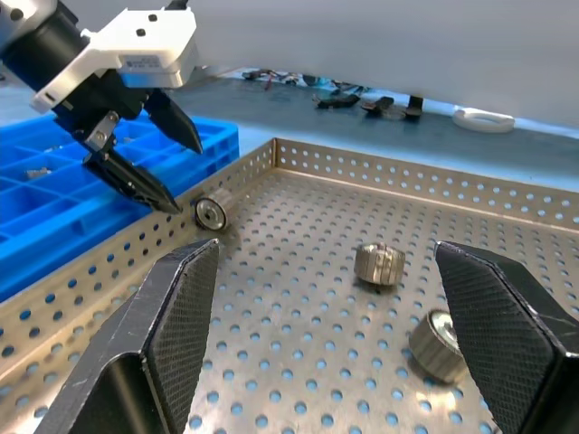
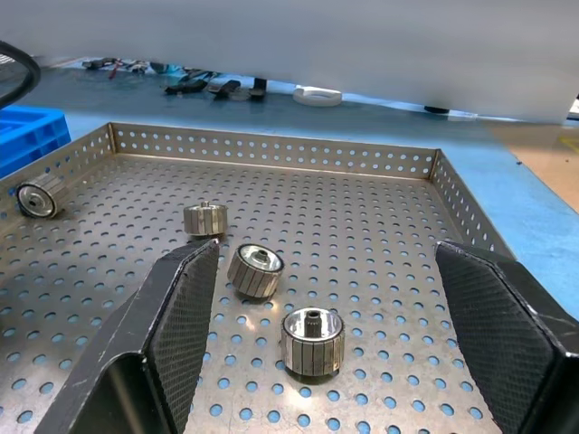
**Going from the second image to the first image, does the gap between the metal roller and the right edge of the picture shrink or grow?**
shrink

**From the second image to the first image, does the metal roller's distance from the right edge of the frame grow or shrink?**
shrink

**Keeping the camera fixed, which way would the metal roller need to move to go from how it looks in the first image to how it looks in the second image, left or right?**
left

